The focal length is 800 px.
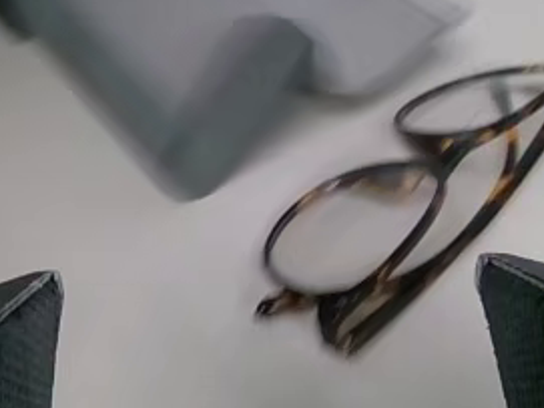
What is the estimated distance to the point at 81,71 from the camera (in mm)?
268

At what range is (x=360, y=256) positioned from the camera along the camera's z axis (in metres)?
0.229

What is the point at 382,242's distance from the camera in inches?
9.16

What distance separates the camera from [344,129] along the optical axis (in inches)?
10.38

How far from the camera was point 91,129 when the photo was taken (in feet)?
0.847

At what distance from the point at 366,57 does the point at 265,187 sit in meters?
0.072

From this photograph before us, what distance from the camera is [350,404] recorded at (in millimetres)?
195

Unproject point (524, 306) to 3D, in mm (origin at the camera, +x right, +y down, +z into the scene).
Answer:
(29, 12, 93)

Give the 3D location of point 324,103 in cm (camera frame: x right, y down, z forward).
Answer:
(1.7, -3.3, 27.1)

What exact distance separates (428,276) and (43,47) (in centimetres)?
15.7

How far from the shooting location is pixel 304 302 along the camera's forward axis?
21.7 centimetres

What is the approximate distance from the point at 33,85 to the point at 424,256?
143mm

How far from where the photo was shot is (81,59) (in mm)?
266

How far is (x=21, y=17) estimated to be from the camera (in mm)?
278

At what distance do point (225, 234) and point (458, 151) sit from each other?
0.079 metres

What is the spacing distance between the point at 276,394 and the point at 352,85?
122 mm

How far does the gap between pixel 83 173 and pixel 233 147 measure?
0.156 feet

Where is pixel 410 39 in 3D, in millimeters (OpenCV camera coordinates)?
(49, -59, 295)
